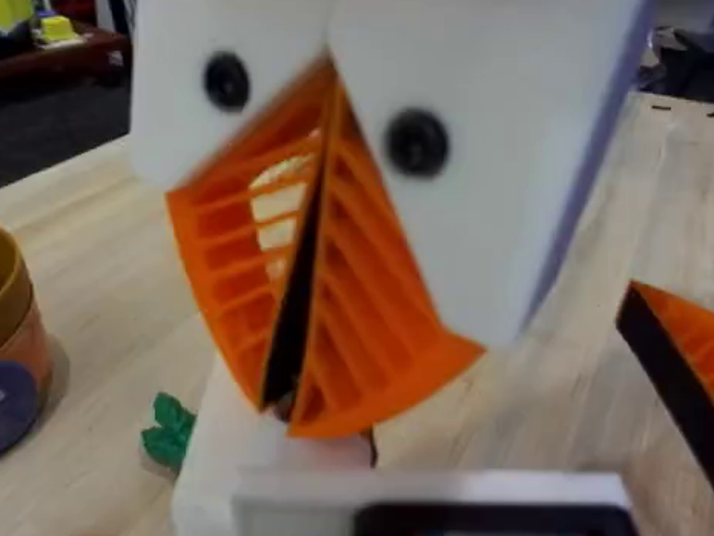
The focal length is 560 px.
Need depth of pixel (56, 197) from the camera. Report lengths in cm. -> 58.2
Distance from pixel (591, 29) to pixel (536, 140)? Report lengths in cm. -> 1.6
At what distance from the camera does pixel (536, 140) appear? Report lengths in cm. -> 8.4
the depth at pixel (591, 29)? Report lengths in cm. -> 7.6
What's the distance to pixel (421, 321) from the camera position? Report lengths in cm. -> 11.7
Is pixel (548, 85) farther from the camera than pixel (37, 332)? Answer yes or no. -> No.
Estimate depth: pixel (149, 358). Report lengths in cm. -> 39.7
